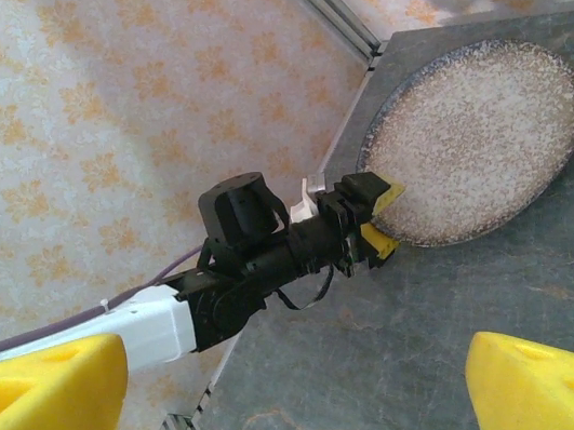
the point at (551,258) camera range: 38 cm
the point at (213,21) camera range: 60 cm
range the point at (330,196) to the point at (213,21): 33 cm
